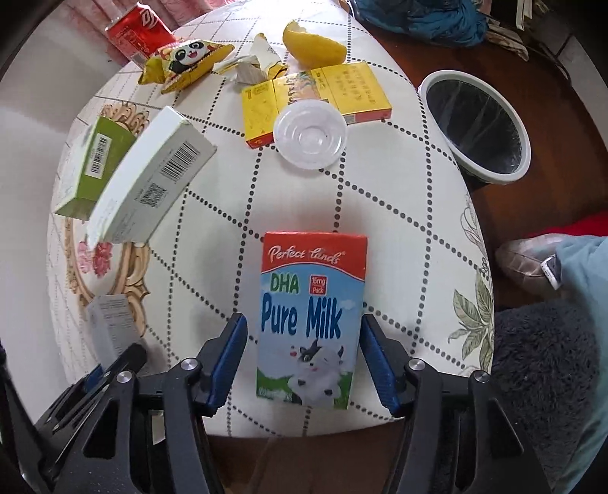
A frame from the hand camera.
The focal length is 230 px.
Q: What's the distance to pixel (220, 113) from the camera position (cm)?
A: 15.8 centimeters.
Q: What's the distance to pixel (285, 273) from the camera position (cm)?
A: 10.0 centimeters.
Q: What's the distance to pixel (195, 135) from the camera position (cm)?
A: 12.8 centimeters.
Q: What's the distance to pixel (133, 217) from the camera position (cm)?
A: 13.1 centimeters.
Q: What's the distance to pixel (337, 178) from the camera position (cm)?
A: 13.7 centimeters.
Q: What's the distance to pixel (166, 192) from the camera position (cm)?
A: 14.4 centimeters.
